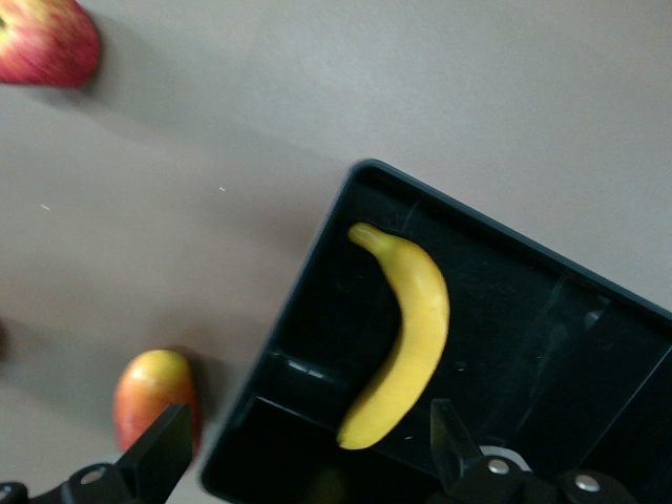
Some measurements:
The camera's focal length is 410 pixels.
Query: how far is the bin at pixel (524,315) off the gripper centerline, left or right, in inches?
Result: Right by 6.4 inches.
Query: How far ahead of the fingertips, in the direction they point, is the bin at pixel (524,315), in inches?
Result: 6.8 inches.
